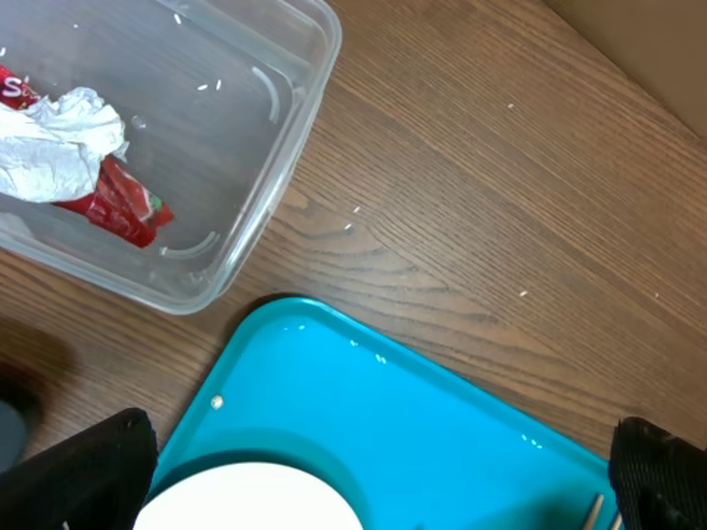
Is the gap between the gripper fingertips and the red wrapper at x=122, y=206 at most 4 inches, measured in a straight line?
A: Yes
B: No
B
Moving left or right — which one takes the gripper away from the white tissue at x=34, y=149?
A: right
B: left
A
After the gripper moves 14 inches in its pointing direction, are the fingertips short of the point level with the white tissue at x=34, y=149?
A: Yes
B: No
B
